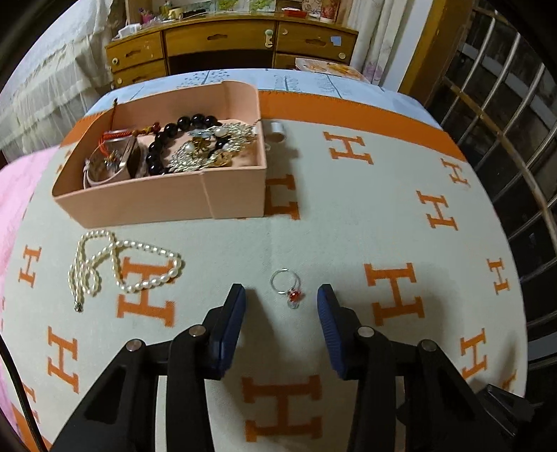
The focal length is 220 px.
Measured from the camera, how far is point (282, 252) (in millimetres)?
143

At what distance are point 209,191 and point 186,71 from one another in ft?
3.51

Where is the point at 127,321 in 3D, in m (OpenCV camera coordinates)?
(-0.099, 0.061, 0.107)

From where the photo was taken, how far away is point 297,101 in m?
0.25

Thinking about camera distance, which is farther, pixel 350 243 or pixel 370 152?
pixel 370 152

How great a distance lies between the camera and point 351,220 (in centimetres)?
16.1

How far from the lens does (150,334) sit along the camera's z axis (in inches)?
4.16

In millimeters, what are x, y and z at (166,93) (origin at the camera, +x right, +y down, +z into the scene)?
(-111, -135, 167)

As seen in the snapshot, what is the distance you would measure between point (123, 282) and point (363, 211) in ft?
0.62

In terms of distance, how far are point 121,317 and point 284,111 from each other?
25.4 centimetres

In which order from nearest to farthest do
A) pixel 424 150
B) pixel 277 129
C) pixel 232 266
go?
pixel 232 266, pixel 277 129, pixel 424 150

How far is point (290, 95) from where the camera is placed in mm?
254

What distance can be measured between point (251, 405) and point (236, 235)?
11.0 cm

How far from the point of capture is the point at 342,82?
316 mm

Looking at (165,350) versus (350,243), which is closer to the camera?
(165,350)

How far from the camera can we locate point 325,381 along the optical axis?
102 millimetres

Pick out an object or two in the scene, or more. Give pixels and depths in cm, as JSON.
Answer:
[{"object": "cream blanket", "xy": [350, 244], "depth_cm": 15.0}]

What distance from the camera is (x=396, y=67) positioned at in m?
0.64
